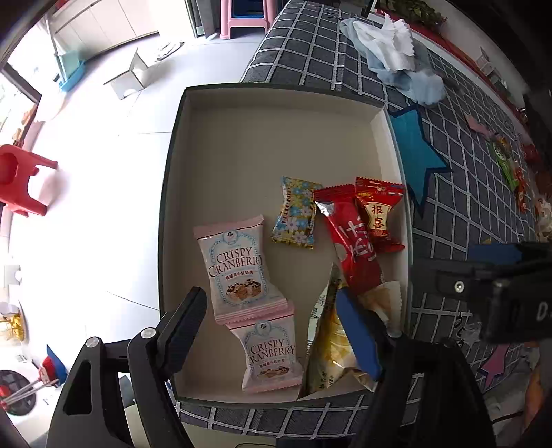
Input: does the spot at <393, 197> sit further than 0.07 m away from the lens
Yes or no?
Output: yes
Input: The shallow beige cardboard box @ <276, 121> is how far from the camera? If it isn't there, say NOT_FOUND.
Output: about 0.200 m
